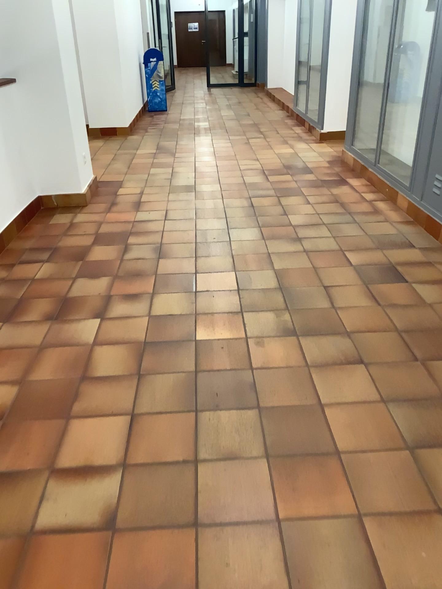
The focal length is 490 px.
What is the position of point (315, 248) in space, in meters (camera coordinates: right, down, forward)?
(0.65, -0.27, 3.35)

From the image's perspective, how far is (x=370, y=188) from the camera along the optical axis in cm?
456

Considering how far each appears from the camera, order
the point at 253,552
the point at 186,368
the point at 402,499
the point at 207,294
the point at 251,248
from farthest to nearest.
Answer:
the point at 251,248 > the point at 207,294 > the point at 186,368 > the point at 402,499 > the point at 253,552

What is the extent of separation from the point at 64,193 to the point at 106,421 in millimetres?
2932

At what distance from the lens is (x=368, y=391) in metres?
2.01

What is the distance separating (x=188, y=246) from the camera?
3441mm

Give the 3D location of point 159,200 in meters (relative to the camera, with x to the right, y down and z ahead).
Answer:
(-0.55, -0.78, 4.37)

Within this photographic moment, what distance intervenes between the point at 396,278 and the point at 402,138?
213 cm

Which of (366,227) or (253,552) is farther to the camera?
(366,227)

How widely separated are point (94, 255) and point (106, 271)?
0.98 feet

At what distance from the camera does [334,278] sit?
9.62 feet

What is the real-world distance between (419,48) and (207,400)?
3701 millimetres

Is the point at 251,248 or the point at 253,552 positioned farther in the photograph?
the point at 251,248

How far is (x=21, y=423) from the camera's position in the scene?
1.89m

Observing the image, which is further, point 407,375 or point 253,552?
point 407,375

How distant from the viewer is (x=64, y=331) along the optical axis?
97.9 inches

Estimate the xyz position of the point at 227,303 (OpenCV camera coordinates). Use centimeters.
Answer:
(4, 9, 270)

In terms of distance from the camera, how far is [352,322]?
249cm

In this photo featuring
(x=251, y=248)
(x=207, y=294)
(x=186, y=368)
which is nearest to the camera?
(x=186, y=368)

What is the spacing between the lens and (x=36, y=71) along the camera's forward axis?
3.80 metres

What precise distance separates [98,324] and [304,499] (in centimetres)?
142

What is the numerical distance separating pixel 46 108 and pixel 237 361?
287cm

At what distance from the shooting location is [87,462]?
5.58 feet
